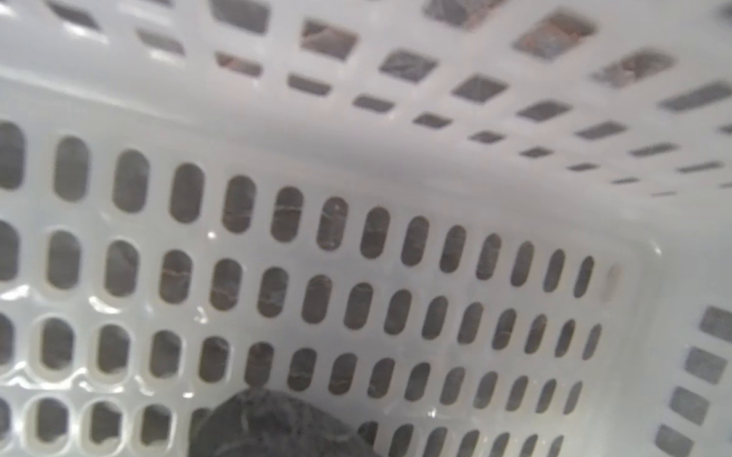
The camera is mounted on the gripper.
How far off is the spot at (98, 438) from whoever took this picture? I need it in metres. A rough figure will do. 0.09 metres.
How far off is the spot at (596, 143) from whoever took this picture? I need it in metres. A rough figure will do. 0.07 metres.
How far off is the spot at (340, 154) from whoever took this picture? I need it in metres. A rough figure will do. 0.09 metres.
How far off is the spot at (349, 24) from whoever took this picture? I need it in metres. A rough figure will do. 0.05 metres.
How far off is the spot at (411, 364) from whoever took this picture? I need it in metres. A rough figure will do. 0.10 metres.
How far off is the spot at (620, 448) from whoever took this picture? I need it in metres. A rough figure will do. 0.11 metres.
